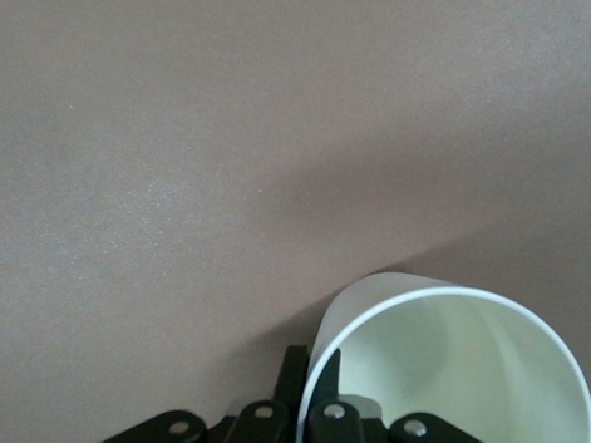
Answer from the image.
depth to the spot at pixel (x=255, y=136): 199mm
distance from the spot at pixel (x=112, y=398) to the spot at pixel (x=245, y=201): 96mm
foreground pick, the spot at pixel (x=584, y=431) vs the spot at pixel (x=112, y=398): the spot at pixel (x=584, y=431)
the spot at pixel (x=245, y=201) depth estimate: 200mm
